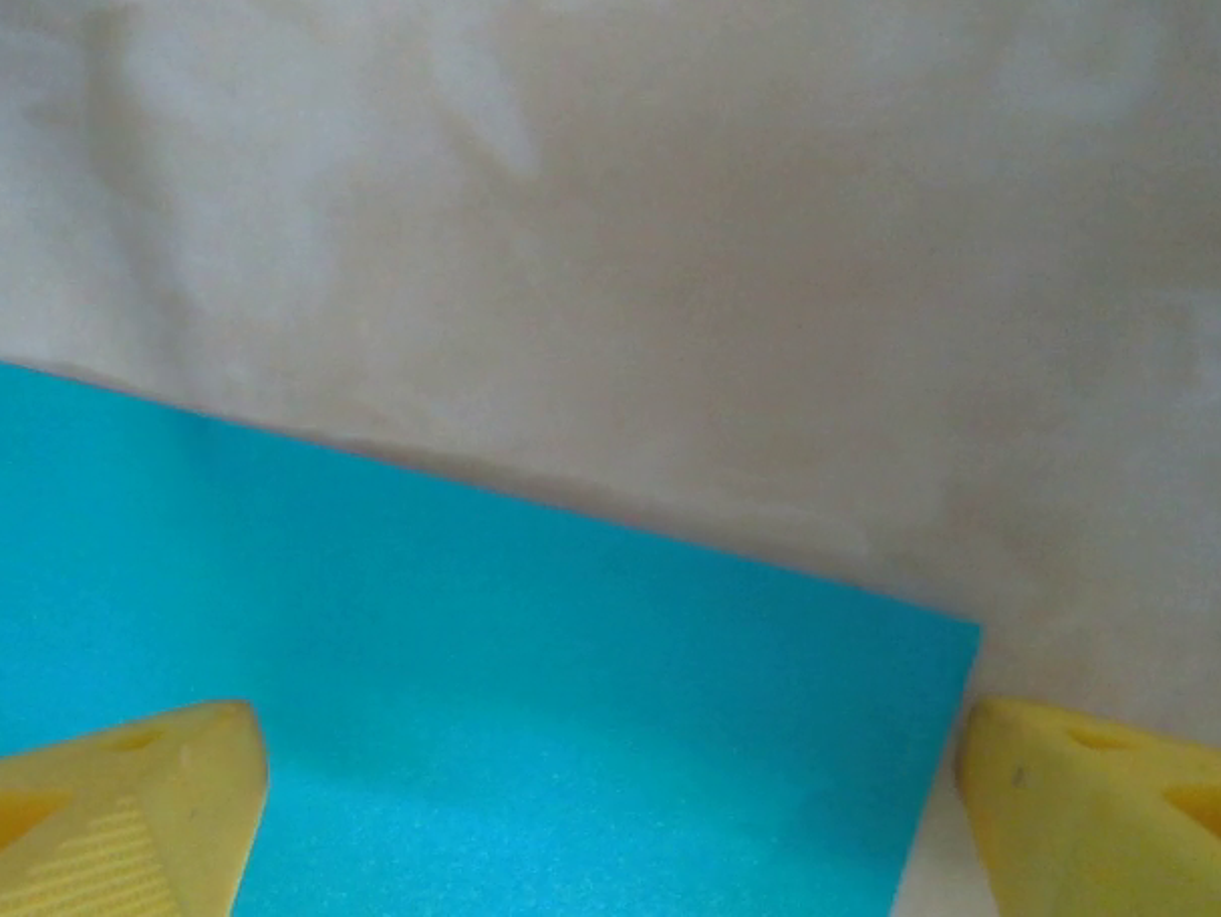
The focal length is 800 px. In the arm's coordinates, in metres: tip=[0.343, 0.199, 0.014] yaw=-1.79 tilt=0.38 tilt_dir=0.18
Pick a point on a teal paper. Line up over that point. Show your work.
Teal paper: pixel (534, 710)
Going straight down, the gripper lands at: (619, 723)
Gap right in the image ≈ -0.011 m
Gap up in the image ≈ 0.002 m
Image right, in the arm's axes = (cos(yaw), sin(yaw)) = (cos(-1.79), sin(-1.79)) = (-0.217, -0.976)
Image up, in the arm's axes = (-sin(yaw), cos(yaw)) = (0.976, -0.217)
Move = gap right × image right + gap up × image up = -0.011 × (-0.217, -0.976) + 0.002 × (0.976, -0.217) = (0.004, 0.010) m
New position = tip + move = (0.343, 0.199) + (0.004, 0.010) = (0.347, 0.209) m
Length of the move = √(0.004² + 0.010²) = 0.011 m
Lined up before the move (within 0.02 m)? 0.011 < 0.02, so yes
